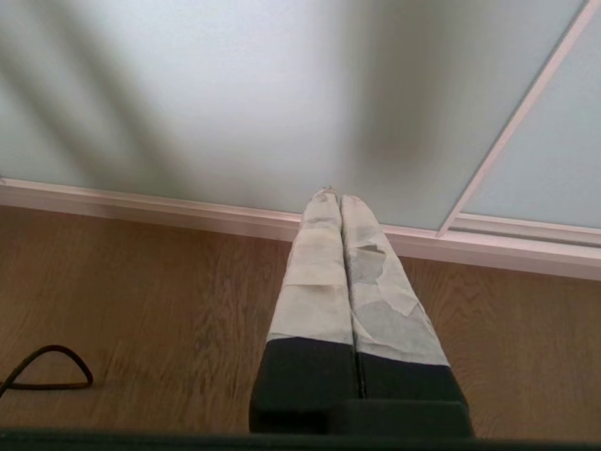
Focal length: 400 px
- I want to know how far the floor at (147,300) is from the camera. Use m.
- 0.722 m
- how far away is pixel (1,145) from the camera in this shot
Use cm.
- 64.2 cm
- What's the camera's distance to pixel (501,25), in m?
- 0.355 m
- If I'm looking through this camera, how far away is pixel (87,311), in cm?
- 71.4 cm
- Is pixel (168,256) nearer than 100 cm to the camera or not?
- yes
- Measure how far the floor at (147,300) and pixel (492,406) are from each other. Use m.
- 0.624 m
